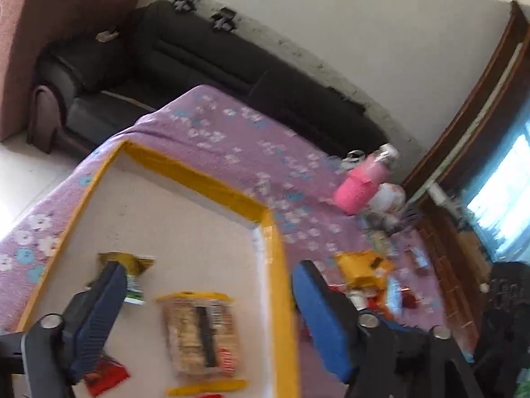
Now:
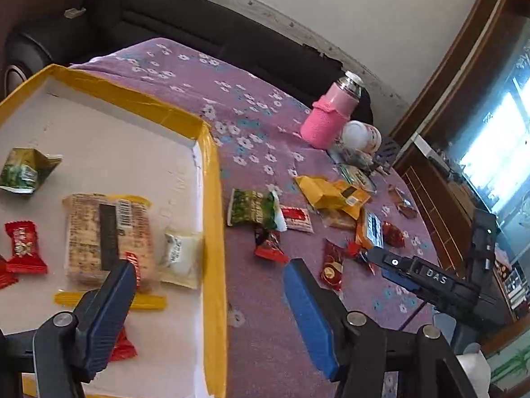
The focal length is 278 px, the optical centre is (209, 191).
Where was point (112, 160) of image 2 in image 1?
[190, 250]
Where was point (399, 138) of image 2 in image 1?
[414, 184]
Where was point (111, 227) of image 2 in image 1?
[206, 327]
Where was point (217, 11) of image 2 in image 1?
[249, 48]
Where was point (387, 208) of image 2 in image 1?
[405, 270]
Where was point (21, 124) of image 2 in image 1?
[98, 209]
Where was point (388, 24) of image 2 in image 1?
[412, 69]
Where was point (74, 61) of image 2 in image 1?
[105, 89]
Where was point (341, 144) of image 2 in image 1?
[369, 208]
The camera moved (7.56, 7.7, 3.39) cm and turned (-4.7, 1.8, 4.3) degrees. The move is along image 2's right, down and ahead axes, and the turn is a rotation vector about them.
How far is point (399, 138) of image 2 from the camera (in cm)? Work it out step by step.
Same point in image 1: (414, 184)
Lens distortion: too large to triangulate
Depth by eye ≈ 154.0 cm
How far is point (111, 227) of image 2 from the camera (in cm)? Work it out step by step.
Same point in image 1: (206, 327)
Lens distortion: too large to triangulate
Depth by eye ≈ 20.7 cm
